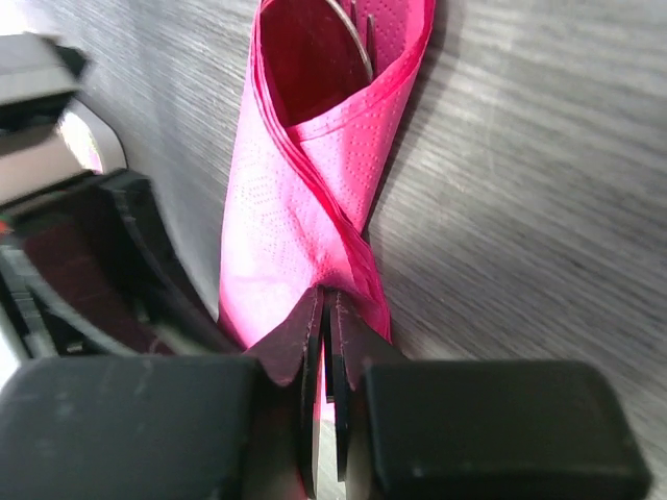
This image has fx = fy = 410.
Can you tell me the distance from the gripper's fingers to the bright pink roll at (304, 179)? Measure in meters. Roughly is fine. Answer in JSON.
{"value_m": 0.05}

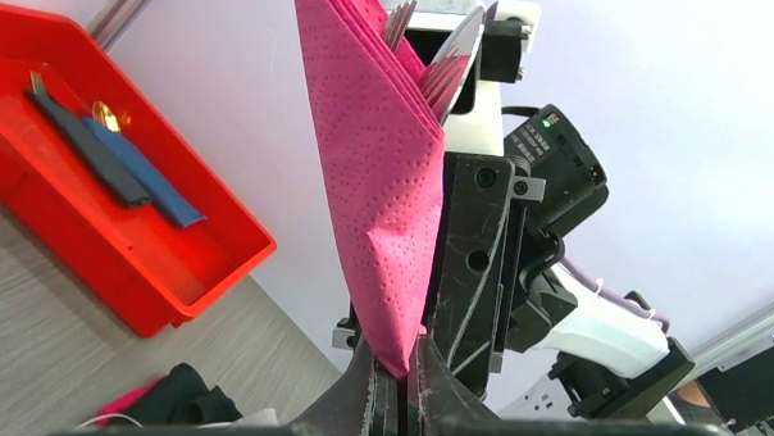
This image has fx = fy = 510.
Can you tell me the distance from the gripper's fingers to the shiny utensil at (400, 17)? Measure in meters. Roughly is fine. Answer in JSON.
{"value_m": 0.09}

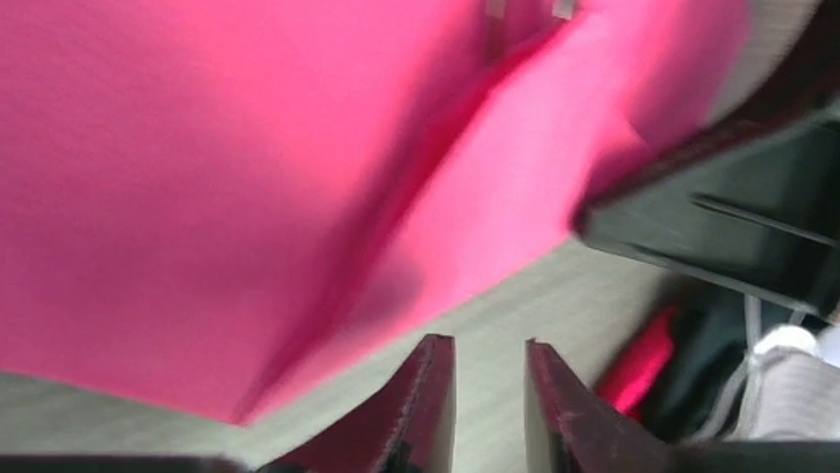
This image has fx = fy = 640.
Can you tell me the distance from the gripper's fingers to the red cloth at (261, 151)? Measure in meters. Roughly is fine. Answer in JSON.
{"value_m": 0.07}

